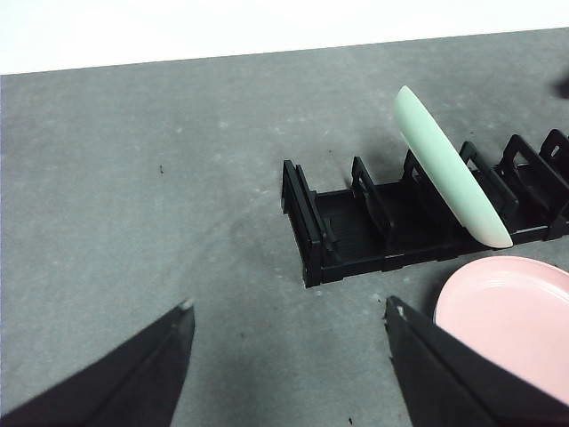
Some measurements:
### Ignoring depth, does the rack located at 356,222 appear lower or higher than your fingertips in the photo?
higher

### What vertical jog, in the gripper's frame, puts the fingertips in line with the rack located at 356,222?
down by 4.3in

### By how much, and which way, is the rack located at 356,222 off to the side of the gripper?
right by 3.1in

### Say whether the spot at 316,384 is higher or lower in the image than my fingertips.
lower

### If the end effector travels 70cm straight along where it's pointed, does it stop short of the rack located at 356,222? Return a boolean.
false

